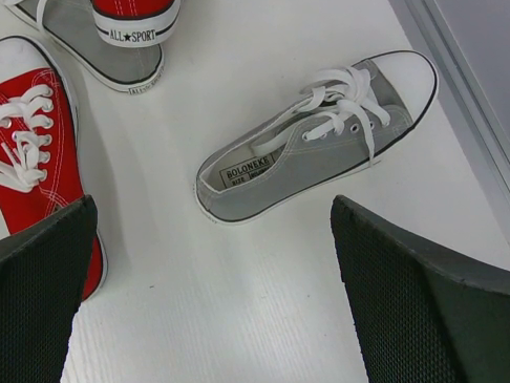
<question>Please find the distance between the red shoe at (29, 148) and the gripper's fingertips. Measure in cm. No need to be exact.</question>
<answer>24 cm.</answer>
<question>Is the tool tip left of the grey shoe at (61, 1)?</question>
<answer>No.</answer>
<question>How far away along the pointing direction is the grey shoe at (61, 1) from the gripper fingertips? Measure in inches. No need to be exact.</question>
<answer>11 in.</answer>
